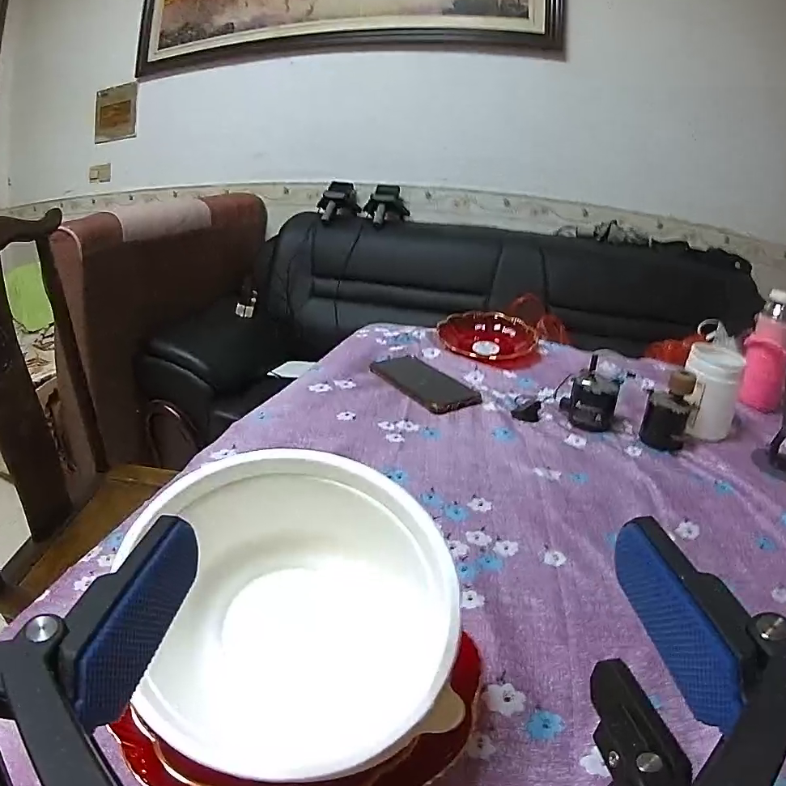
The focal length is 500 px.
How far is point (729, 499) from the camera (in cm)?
43.7
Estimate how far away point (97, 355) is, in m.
1.200
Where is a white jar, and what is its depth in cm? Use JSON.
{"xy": [716, 391], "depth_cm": 53.4}
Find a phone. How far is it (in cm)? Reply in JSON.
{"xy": [425, 384], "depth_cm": 65.6}
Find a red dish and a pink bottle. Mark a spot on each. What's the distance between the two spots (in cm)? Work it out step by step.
Red dish: at (487, 336), depth ≈ 84.2 cm
Pink bottle: at (769, 354), depth ≈ 60.6 cm
Gap across the image ≈ 41.0 cm
Depth gap = 84.2 − 60.6 = 23.6 cm
Distance = √(gap across the image² + depth gap²) = √(41.0² + 23.6²) = 47.3 cm
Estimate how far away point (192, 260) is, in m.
1.507
